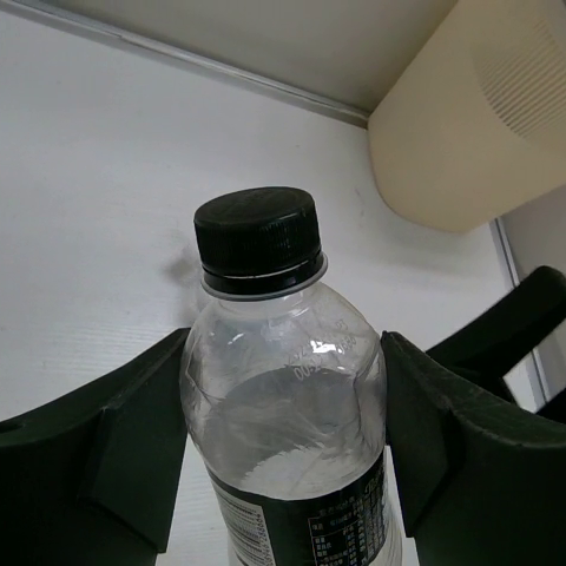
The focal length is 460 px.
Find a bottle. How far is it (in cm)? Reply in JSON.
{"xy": [283, 380], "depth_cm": 11.3}
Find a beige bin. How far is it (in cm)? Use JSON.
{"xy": [508, 106], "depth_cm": 46.7}
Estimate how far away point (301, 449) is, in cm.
11.7
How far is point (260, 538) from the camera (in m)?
0.129
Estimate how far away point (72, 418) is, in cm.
8.0
